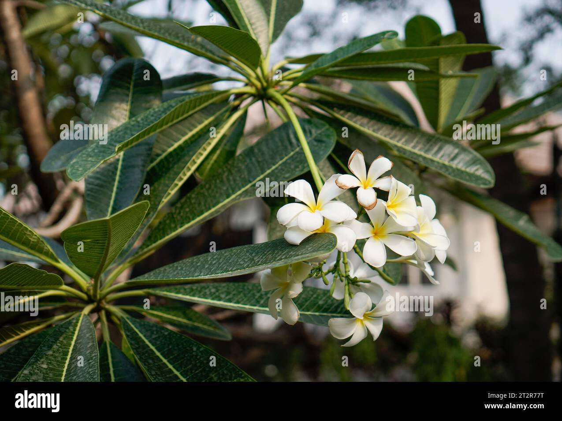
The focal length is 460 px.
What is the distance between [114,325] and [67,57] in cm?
189

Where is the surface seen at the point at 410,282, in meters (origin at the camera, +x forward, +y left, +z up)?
(8.11, -2.28, -1.28)

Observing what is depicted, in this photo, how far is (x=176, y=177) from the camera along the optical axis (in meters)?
0.86

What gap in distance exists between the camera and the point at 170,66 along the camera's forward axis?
2254 mm

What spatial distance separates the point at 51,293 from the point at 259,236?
6.33 meters

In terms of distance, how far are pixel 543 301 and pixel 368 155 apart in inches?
56.8

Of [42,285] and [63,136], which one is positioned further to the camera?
[63,136]

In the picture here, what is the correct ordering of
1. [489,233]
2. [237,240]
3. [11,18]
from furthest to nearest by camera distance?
[489,233]
[237,240]
[11,18]

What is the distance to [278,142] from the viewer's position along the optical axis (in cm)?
85

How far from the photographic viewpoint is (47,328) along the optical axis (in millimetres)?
883

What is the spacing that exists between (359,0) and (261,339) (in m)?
3.23

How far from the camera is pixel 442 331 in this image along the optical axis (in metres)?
5.23

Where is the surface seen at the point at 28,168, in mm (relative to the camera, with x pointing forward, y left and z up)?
(1926, 1059, 177)

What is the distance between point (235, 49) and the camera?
0.77 meters

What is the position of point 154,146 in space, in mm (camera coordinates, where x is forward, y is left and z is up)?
(925, 255, 128)

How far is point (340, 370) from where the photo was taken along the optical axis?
4.80 meters

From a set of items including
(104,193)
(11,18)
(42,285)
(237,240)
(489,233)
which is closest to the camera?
(42,285)

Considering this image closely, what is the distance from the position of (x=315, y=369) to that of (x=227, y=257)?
542 cm

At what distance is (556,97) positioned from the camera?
1.23 meters

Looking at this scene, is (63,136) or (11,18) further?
(11,18)

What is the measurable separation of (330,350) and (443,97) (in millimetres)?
4398

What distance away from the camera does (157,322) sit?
4.04 ft

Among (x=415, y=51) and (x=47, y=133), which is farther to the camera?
(x=47, y=133)
